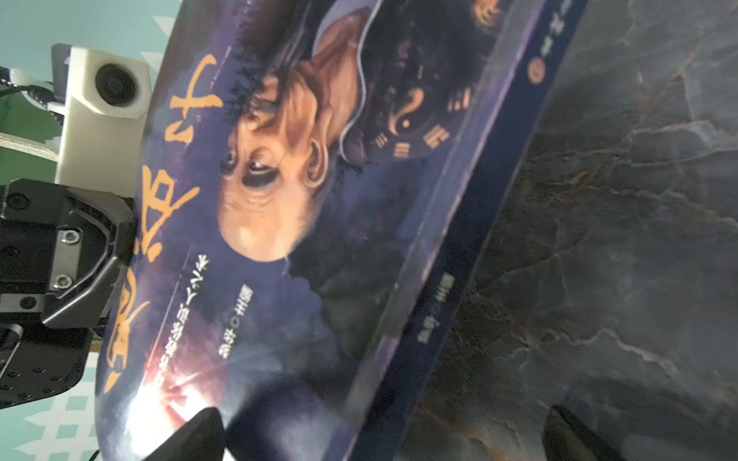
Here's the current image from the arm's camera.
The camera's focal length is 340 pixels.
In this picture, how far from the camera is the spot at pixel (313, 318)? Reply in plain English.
84 mm, roughly.
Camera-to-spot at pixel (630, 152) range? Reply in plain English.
101 mm or so.
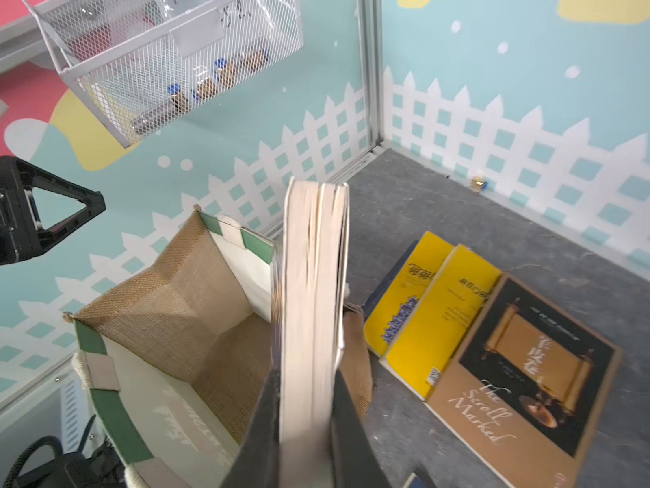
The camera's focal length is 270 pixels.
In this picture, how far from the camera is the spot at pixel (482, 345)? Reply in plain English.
370 mm, roughly.
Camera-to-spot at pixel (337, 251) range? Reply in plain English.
73 mm or so.
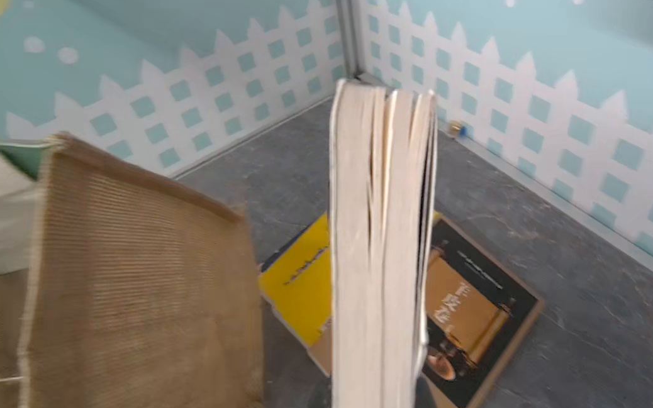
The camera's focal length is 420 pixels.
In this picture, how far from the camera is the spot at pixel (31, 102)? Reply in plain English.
617 mm, roughly.
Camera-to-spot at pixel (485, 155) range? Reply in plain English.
631 mm or so.
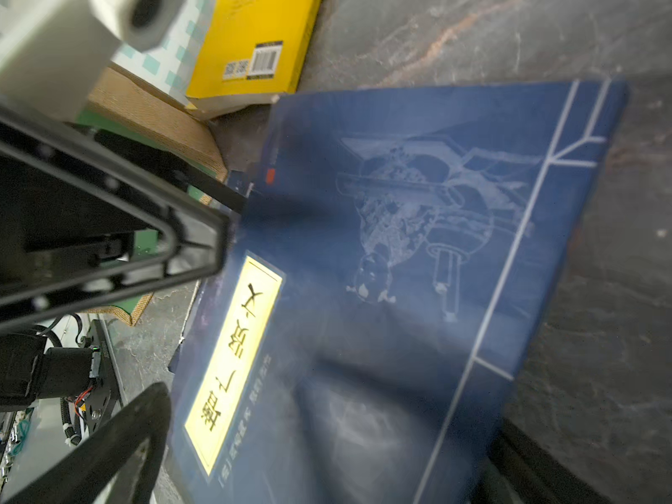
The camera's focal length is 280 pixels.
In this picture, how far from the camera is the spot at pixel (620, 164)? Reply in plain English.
122 mm, roughly.
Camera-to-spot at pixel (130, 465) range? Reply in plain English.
80 mm or so.
